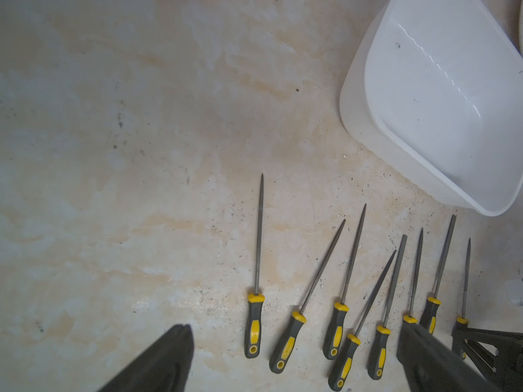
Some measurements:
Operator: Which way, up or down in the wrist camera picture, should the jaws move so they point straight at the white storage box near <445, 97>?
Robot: up
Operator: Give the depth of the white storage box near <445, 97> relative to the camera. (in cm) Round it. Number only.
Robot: 29
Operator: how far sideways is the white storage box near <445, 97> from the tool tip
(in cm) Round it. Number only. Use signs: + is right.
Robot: +20
